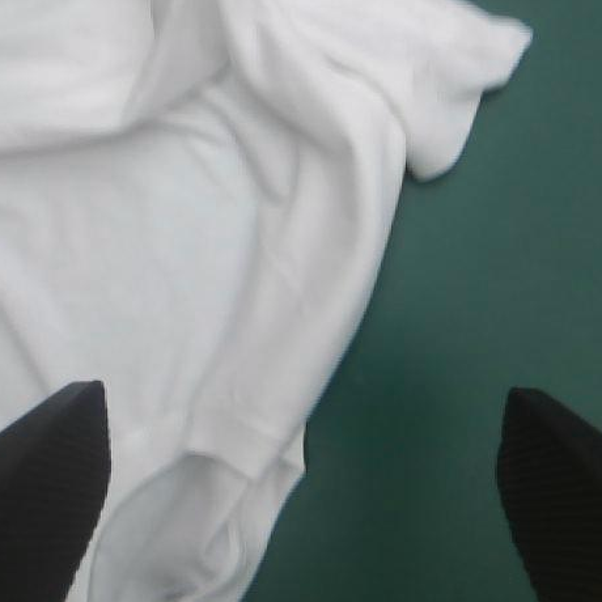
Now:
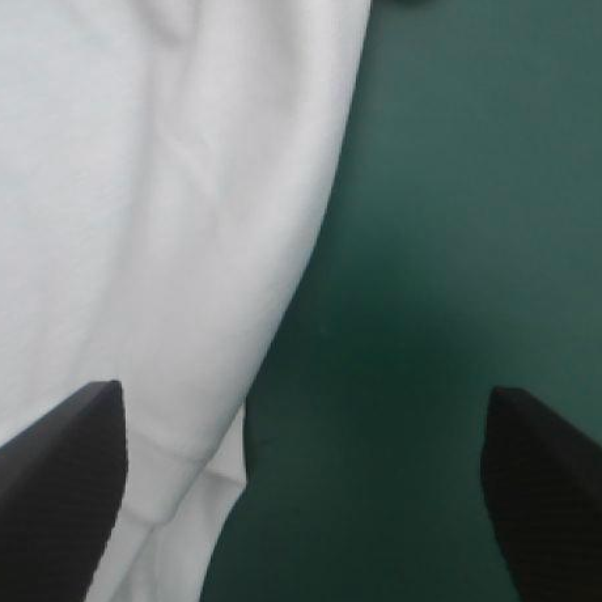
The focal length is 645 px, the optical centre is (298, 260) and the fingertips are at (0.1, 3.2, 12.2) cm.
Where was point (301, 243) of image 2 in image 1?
[354, 319]
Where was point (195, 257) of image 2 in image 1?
[284, 326]
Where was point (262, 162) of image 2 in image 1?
[331, 274]
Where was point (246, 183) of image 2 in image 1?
[320, 285]
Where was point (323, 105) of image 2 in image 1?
[371, 244]
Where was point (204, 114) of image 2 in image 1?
[295, 244]
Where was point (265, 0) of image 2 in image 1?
[337, 181]
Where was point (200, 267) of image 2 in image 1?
[287, 333]
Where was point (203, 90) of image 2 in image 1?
[295, 231]
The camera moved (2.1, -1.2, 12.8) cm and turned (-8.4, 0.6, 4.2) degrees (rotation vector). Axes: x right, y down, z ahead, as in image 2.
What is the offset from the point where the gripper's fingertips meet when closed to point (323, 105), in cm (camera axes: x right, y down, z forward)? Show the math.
Same point in image 1: (371, 244)
Lens distortion: small
With the camera's turn undone = (371, 244) rotated by (8.4, -0.6, -4.2) degrees = (360, 143)
Parallax in y = 143 − 105 = 38 px
Pixels from centre = 143 − 260 = -117 px
Depth = (focal length × move down − pixels from centre × move ahead) ÷ parallax = (645 × (-1.2) − (-117) × 12.8) ÷ 38 = (-774 − (-1497.6)) ÷ 38 = 723.6 ÷ 38 = 19.0 cm
Right of the camera = (x − centre x) × depth ÷ focal length = (323 − 298) × 19.0 ÷ 645 = 0.7 cm
Down from the camera = (y − centre y) × depth ÷ focal length = (105 − 260) × 19.0 ÷ 645 = -4.6 cm
Offset = (right, down, depth) − fingertips = (0.7, -4.6, 19.0) − (0.1, 3.2, 12.2) = (0.6, -7.8, 6.8) cm
Is that point where the fingertips would close? no
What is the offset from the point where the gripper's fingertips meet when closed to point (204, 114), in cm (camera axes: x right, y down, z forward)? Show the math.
Same point in image 1: (295, 244)
Lens distortion: small
With the camera's turn undone = (295, 244) rotated by (8.4, -0.6, -4.2) degrees = (283, 149)
Parallax in x = 283 − 204 = 79 px
Pixels from centre = 283 − 298 = -15 px
Depth = (focal length × move right − pixels from centre × move ahead) ÷ parallax = (645 × 2.1 − (-15) × 12.8) ÷ 79 = (1354.5 − (-192)) ÷ 79 = 1546.5 ÷ 79 = 19.6 cm
Right of the camera = (x − centre x) × depth ÷ focal length = (204 − 298) × 19.6 ÷ 645 = -2.9 cm
Down from the camera = (y − centre y) × depth ÷ focal length = (114 − 260) × 19.6 ÷ 645 = -4.4 cm
Offset = (right, down, depth) − fingertips = (-2.9, -4.4, 19.6) − (0.1, 3.2, 12.2) = (-3.0, -7.6, 7.4) cm
Is that point where the fingertips would close? no
